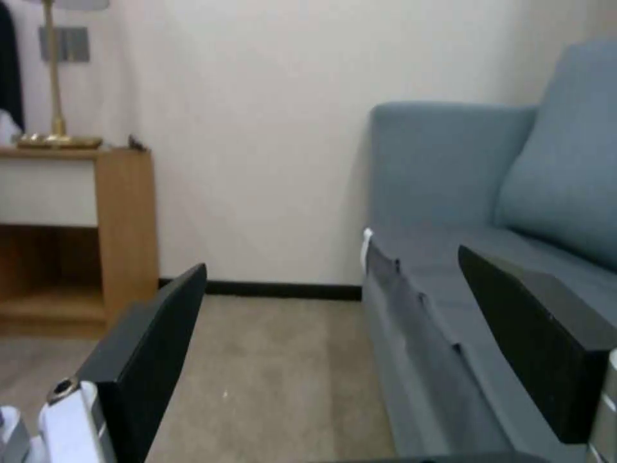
The depth at the sofa @ <450, 193> is 102 cm.
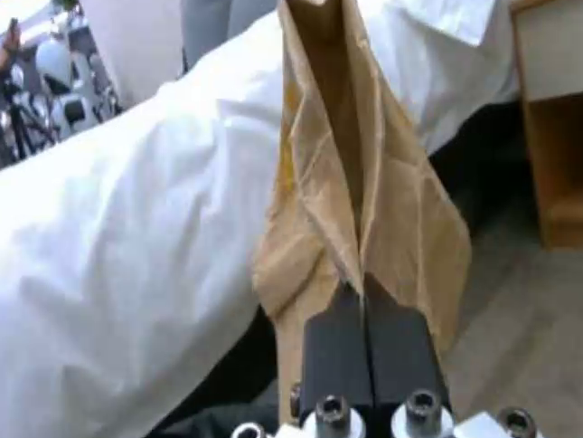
The depth at the surface at <219, 18> is 170 cm.
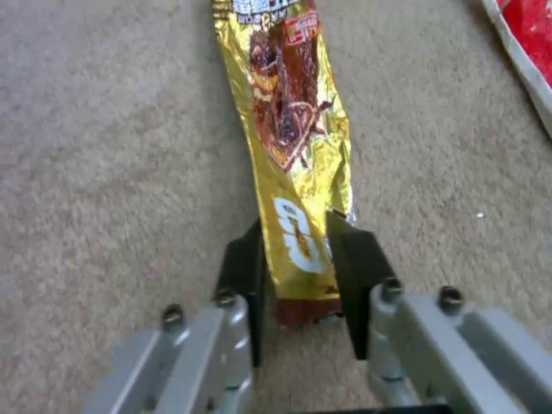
The depth at the gold wrapper @ <291, 132> is 16 cm.
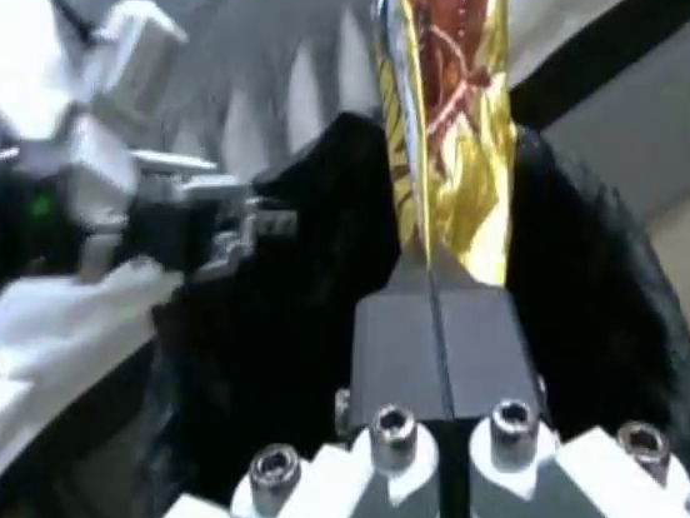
The depth at the surface at <439, 20> is 14 cm.
